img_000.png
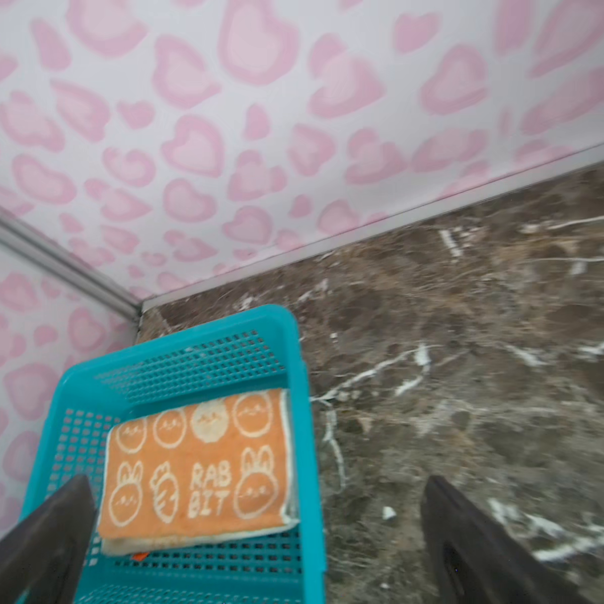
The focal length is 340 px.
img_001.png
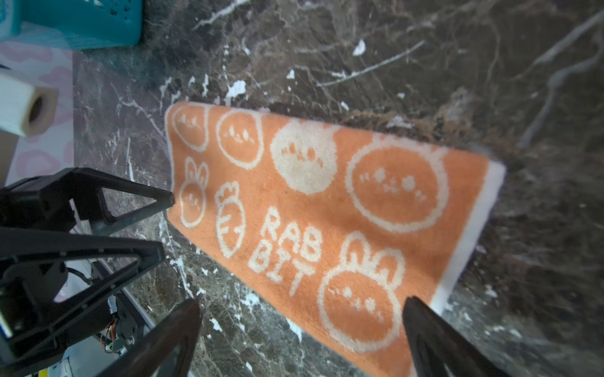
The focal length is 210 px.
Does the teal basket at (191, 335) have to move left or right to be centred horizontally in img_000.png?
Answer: Right
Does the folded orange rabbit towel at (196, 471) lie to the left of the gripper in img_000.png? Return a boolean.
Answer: True
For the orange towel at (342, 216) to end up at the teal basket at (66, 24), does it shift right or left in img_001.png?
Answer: Left
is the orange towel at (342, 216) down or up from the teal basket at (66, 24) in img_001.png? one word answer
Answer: Down
